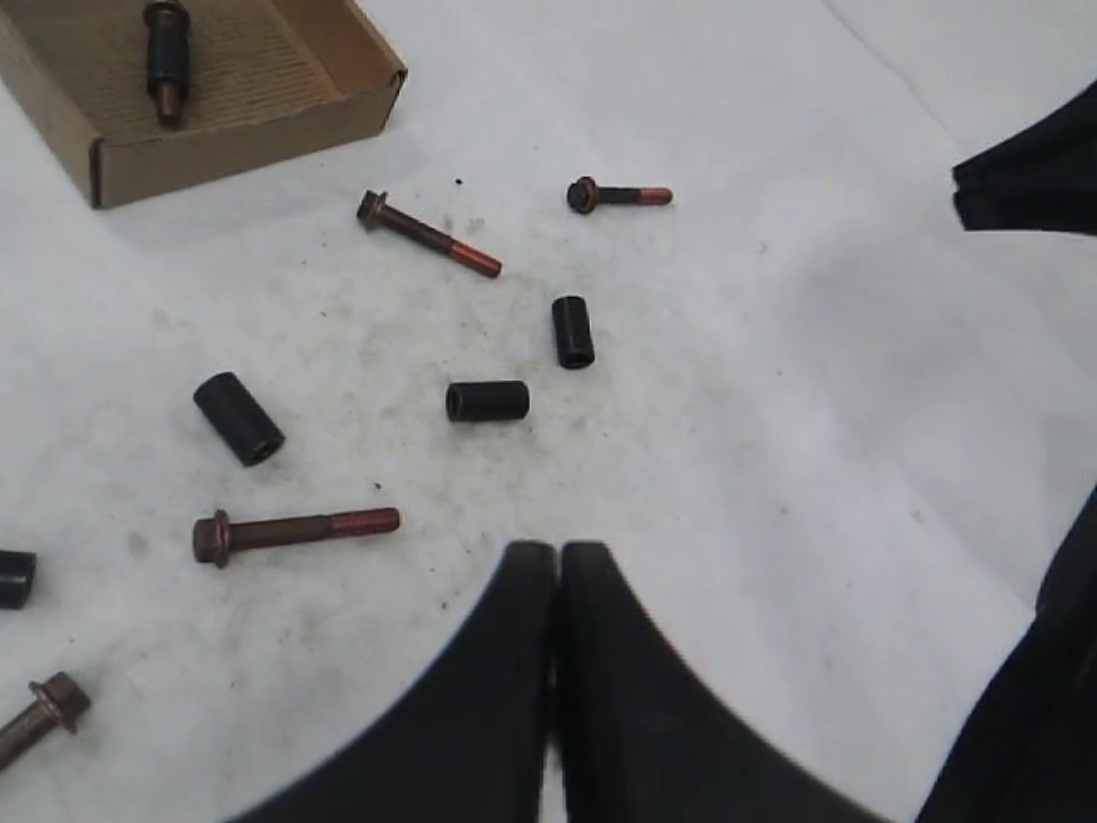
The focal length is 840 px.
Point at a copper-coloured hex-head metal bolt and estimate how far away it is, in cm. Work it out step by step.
Position in the image: (374, 213)
Edge pixels: (360, 204), (489, 255)
Size in pixels = sqrt((489 - 360)^2 + (255 - 204)^2) = 139 px
True size: about 6.7 cm
Depth = focal length * true size / size in pixels = 840 * 6.7 / 139 = 40.5 cm
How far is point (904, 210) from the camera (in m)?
0.623
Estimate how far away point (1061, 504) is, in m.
0.518
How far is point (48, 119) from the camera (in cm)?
34.5
